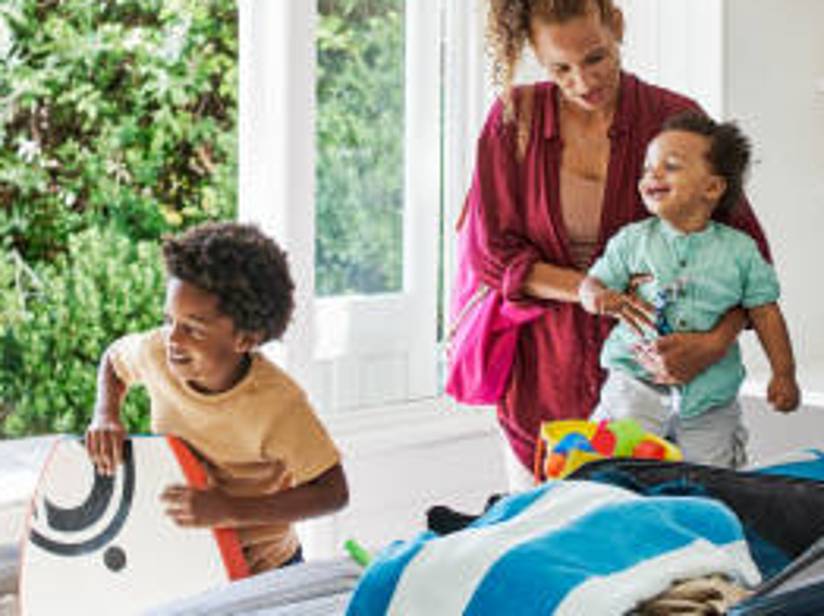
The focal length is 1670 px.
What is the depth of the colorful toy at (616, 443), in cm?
267.2
